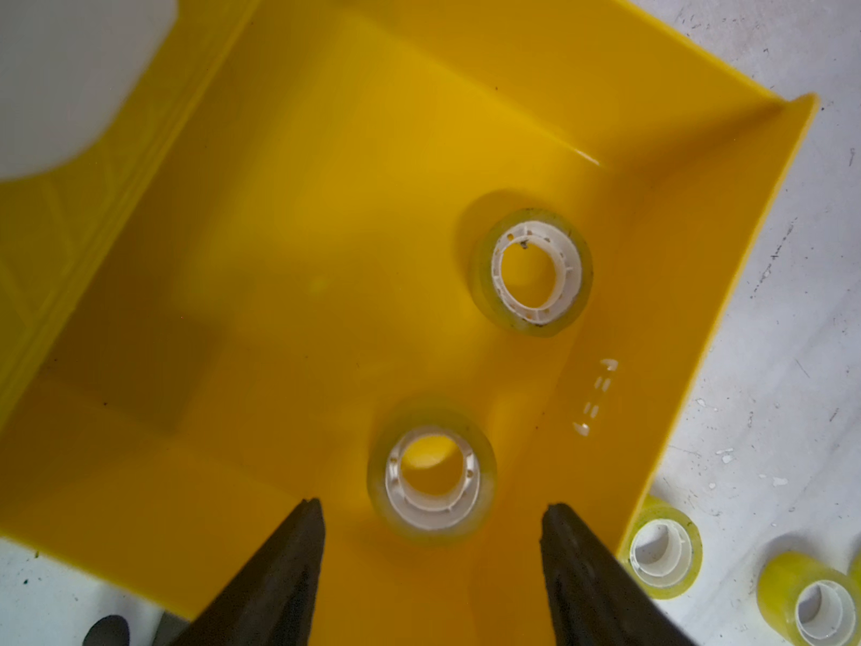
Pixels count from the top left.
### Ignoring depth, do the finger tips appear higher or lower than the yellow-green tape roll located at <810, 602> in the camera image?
The finger tips are higher in the camera image.

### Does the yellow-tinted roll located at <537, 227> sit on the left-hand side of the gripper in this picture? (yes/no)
No.

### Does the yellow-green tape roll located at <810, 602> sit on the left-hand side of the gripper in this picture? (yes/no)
No.

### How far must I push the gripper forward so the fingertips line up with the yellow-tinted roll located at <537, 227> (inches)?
That'd be 2.9 in.

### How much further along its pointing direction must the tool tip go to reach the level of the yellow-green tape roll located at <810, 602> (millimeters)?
The yellow-green tape roll located at <810, 602>: 62 mm.

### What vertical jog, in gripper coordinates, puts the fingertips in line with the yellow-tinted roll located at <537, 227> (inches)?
Shift 2.2 in up.

